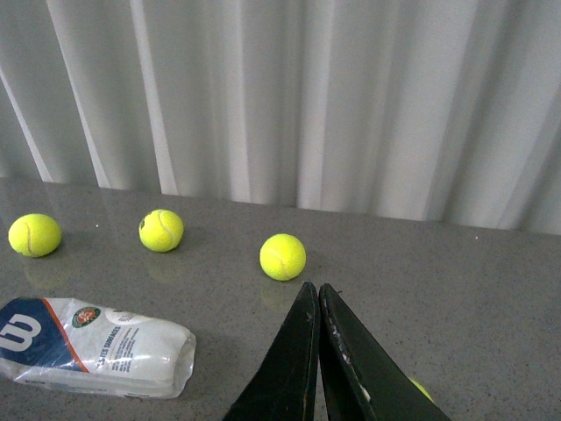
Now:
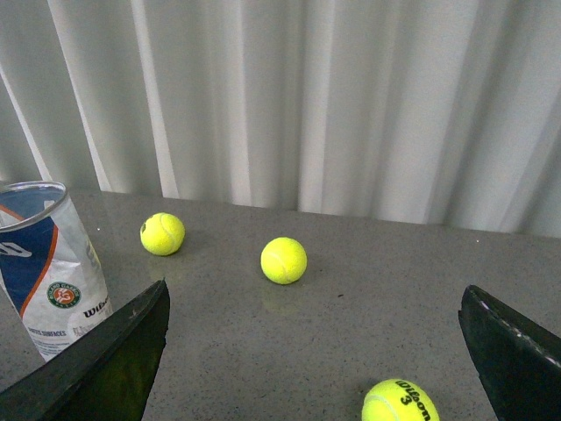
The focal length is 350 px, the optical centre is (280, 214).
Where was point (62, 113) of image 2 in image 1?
[61, 110]
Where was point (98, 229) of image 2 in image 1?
[97, 225]
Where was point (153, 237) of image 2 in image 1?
[152, 233]
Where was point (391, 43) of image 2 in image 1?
[390, 39]
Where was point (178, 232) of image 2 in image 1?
[177, 229]
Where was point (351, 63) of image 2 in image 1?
[350, 60]
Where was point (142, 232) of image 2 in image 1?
[141, 229]
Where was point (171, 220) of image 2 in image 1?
[170, 217]
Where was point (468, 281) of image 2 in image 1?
[467, 278]
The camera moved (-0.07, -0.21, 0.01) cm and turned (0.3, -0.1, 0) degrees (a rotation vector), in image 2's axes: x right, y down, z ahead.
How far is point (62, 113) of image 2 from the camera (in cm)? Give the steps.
In image 1: (61, 110)
Lens distortion: small
Corrected for the turn = (61, 110) rotated by (-0.3, 0.1, 0) degrees = (62, 112)
Shift in y = 112 − 113 = -1 px, too small to triangulate
Depth ≈ 67.9 cm
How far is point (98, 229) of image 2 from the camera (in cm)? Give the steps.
In image 1: (97, 225)
Lens distortion: small
Corrected for the turn = (97, 225) rotated by (-0.3, 0.1, 0) degrees = (98, 227)
Shift in y = 227 − 229 = -2 px, too small to triangulate
Depth ≈ 62.8 cm
